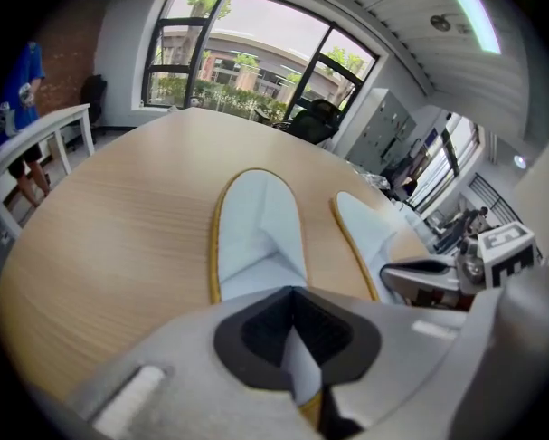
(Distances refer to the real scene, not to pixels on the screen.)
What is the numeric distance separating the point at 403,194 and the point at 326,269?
3.730 metres

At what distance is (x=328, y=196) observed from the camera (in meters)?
0.273

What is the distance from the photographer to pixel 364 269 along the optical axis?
0.156 meters

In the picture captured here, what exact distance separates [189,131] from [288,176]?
263 millimetres

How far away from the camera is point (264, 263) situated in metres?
0.127

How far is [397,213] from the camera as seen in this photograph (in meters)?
0.447

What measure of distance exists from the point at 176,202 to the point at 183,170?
67 millimetres

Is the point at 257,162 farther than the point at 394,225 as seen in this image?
No

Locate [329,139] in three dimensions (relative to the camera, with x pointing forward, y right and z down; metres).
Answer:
(1.991, 0.916, -1.367)

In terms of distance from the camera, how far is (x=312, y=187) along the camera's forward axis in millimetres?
271

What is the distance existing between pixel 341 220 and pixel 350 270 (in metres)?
0.091

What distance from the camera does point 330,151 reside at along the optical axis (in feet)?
6.702

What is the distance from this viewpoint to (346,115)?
67.30 inches

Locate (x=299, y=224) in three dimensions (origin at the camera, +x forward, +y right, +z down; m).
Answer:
(0.160, 0.030, 0.006)

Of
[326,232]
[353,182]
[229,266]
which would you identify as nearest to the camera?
[229,266]

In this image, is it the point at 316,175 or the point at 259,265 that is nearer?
the point at 259,265

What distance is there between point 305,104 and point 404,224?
88.66 inches

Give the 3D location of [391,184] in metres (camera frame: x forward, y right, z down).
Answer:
(2.143, 2.345, -0.730)

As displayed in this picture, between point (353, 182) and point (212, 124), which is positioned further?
point (353, 182)

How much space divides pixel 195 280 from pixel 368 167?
2.504 meters

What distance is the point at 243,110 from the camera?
1788mm

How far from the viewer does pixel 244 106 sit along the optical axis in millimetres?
1745

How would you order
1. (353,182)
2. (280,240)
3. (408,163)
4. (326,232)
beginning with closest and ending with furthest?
(280,240) → (326,232) → (353,182) → (408,163)
